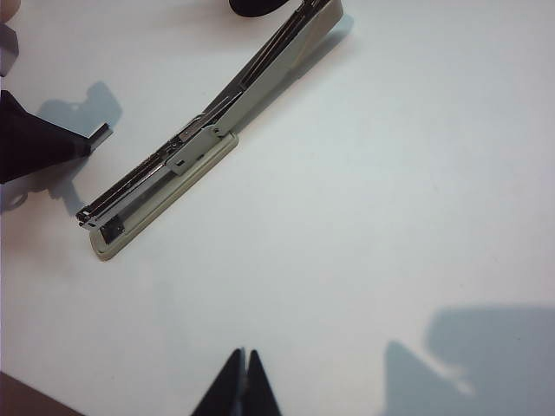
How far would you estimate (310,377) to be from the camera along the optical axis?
0.246 meters

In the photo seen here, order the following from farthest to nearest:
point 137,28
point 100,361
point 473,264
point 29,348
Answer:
point 137,28, point 29,348, point 100,361, point 473,264

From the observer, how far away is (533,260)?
8.80 inches

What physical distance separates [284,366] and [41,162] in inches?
11.26

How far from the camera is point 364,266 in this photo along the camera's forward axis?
25.9 cm

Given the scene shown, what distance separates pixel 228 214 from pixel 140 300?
0.099 m

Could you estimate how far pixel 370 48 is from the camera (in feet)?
1.066

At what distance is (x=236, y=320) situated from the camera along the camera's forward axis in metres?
0.280

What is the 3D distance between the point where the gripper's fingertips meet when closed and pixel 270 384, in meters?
0.176

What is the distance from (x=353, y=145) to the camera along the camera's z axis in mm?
297

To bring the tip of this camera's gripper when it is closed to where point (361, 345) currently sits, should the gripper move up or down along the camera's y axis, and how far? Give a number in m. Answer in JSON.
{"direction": "down", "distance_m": 0.048}

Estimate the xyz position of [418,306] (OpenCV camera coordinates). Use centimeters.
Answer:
(8.2, 6.0, 23.8)

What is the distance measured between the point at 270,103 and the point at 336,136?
7.5 cm

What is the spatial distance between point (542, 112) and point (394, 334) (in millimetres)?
170

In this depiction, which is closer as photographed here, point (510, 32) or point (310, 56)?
point (510, 32)

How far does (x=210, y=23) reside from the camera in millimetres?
421

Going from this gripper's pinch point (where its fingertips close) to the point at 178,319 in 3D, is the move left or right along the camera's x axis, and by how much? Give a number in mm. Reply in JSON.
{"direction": "left", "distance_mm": 70}

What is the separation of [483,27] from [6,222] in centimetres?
49.1

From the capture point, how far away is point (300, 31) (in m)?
0.312

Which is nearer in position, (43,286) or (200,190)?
(200,190)

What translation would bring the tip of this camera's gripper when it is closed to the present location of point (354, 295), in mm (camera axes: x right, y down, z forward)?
(55, 20, 159)

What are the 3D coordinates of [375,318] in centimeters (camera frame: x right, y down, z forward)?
(5.7, 6.9, 24.4)

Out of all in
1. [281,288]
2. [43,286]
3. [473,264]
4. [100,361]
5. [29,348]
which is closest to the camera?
[473,264]

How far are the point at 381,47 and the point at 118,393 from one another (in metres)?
0.337

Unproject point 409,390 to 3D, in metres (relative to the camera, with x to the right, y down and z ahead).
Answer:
(0.072, 0.103, 0.223)

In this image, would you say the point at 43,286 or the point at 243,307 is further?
the point at 43,286

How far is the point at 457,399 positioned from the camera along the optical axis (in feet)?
0.699
